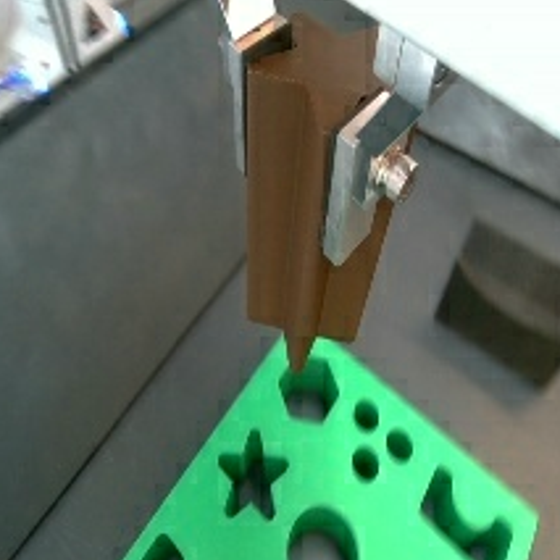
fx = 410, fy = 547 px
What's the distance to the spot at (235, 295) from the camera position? 47 cm
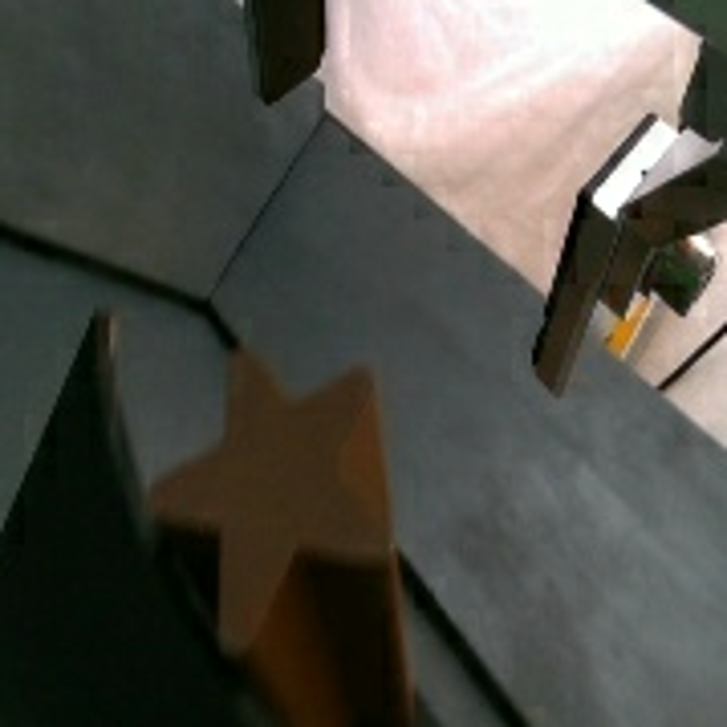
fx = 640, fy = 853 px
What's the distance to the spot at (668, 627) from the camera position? 34 cm
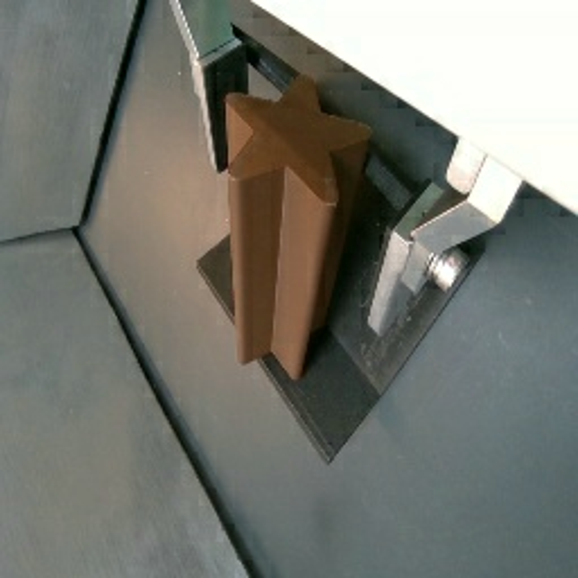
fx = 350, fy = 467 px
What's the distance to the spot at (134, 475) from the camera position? 28 cm
